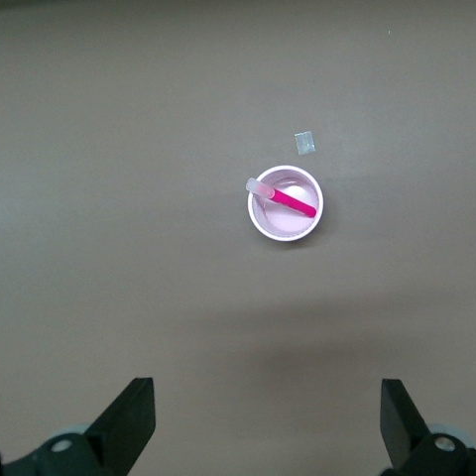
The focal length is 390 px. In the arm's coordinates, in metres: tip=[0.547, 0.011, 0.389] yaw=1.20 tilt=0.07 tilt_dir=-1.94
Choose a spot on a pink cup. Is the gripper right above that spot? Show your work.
Pink cup: pixel (272, 231)
Spot straight below the gripper: (304, 262)
Gap right in the picture ≈ -0.039 m
Gap up in the picture ≈ 0.047 m
Picture right, in the arm's axes = (cos(yaw), sin(yaw)) = (cos(1.20), sin(1.20)) = (0.362, 0.932)
Picture up, in the arm's axes = (-sin(yaw), cos(yaw)) = (-0.932, 0.362)
Move = gap right · picture right + gap up · picture up = -0.039 · (0.362, 0.932) + 0.047 · (-0.932, 0.362) = (-0.058, -0.019) m
Target = tip + move = (0.547, 0.011) + (-0.058, -0.019) = (0.489, -0.008) m
Distance to move = √((-0.058)² + (-0.019)²) = 0.061 m
Lined up (within 0.02 m)? 0.061 ≥ 0.02, so no
